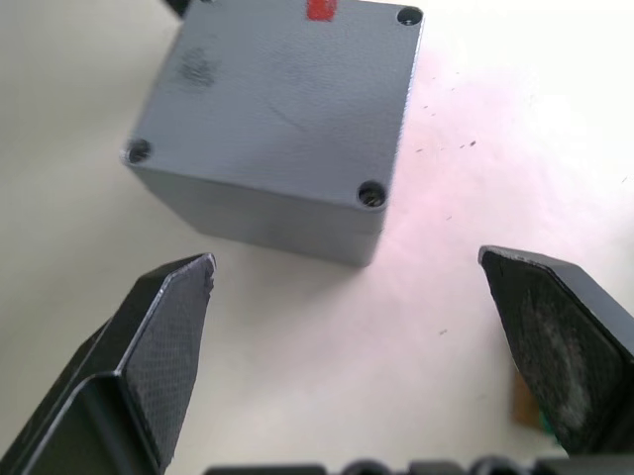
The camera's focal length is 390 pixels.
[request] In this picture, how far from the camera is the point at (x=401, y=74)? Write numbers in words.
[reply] Eleven centimetres
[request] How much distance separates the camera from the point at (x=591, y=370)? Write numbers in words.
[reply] Six centimetres
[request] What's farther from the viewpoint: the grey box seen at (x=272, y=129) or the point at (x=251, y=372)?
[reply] The point at (x=251, y=372)
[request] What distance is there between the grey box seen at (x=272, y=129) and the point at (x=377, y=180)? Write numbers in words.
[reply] Three centimetres
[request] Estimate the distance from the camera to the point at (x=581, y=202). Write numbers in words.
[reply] Fifteen centimetres
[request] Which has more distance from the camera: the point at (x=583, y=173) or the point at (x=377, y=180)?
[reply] The point at (x=583, y=173)
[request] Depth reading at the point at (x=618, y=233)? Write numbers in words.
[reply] Fifteen centimetres
